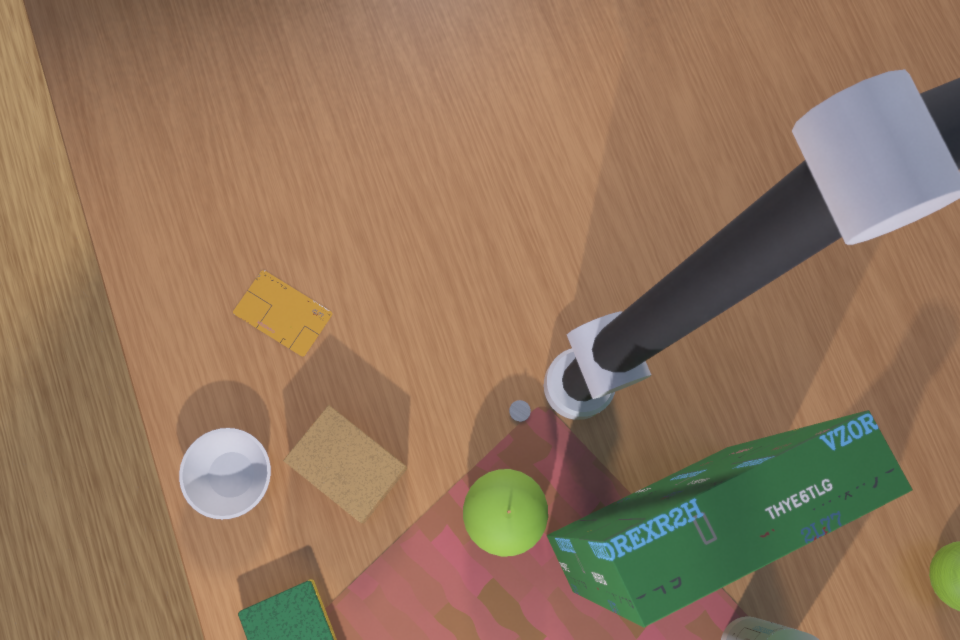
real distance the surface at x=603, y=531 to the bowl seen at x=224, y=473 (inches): 16
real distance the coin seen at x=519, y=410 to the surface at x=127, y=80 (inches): 21
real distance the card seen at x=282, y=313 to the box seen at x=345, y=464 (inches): 7
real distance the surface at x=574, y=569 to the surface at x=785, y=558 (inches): 10
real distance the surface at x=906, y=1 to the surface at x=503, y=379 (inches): 25
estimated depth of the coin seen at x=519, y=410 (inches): 36
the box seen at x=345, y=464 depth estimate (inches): 34
